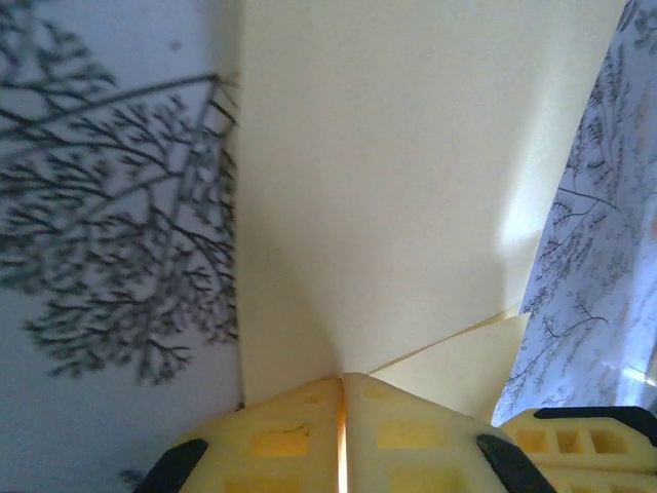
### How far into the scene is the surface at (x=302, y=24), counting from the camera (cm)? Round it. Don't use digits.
six centimetres

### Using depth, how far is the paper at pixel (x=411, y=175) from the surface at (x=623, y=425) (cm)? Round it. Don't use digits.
twelve centimetres

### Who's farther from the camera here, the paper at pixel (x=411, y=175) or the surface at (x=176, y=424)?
the paper at pixel (x=411, y=175)

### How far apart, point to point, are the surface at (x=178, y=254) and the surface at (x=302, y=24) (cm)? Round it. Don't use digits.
four centimetres

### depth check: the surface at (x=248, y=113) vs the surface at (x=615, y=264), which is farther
the surface at (x=615, y=264)

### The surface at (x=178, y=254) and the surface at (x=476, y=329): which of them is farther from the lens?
the surface at (x=476, y=329)

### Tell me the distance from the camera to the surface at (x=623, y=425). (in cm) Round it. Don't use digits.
fourteen centimetres

